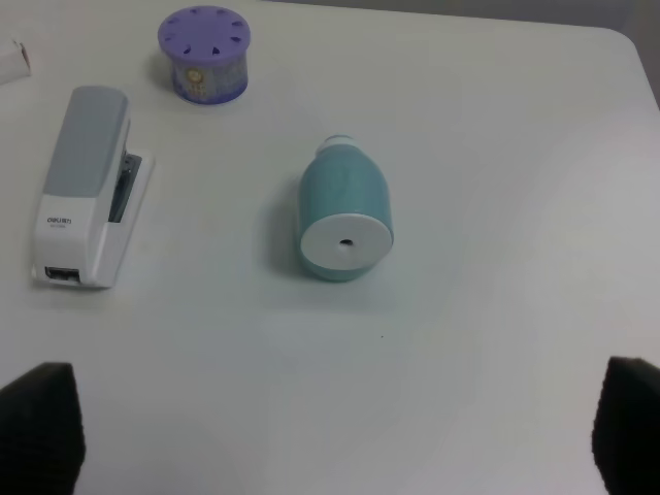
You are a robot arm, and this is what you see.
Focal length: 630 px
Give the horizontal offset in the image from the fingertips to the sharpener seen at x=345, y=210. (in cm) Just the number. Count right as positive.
+1.4
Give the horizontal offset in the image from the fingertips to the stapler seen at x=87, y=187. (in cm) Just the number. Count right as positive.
-15.2
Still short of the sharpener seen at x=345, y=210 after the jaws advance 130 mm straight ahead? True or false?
True.
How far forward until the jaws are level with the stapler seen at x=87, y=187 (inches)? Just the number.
11.8
